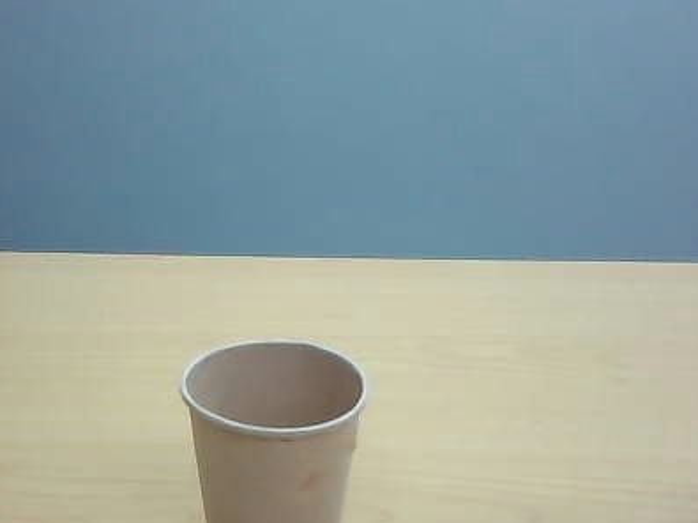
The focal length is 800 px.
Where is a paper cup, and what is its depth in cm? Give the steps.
Pixel: (271, 477)
Endpoints: (200, 476), (349, 476)
Size in pixels = 349 - 200 = 149 px
Actual size ≈ 5.7 cm
Distance from the camera = focal length * actual size / size in pixels = 800 * 5.7 / 149 = 30.6 cm
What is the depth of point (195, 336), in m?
0.568
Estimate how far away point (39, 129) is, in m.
0.685
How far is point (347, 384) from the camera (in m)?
0.325
